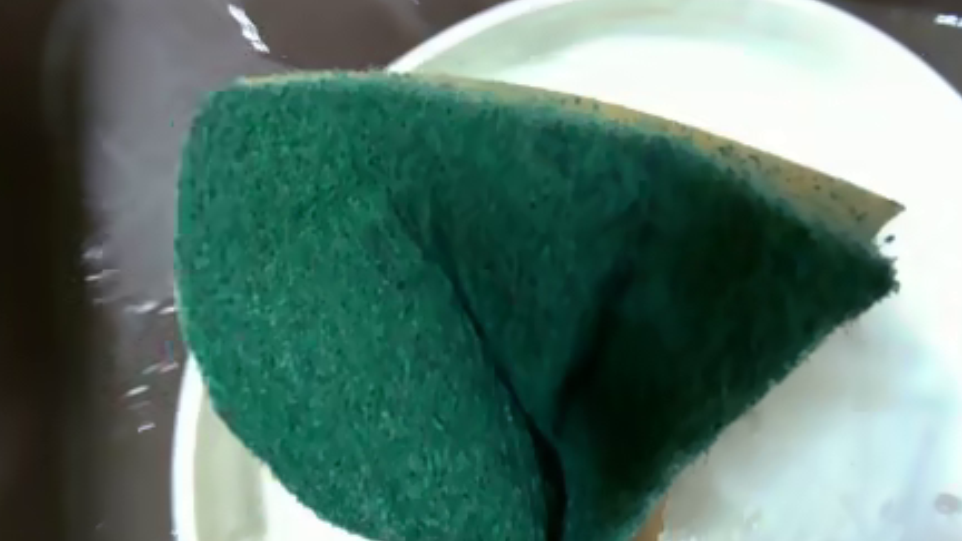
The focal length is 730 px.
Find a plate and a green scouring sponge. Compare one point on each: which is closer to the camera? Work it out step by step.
Plate: pixel (887, 468), depth ≈ 17.8 cm
Green scouring sponge: pixel (484, 315), depth ≈ 7.4 cm
Depths: 7.4 < 17.8
Answer: green scouring sponge
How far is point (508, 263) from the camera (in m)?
0.073
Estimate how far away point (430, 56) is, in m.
0.132
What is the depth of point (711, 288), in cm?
7.0
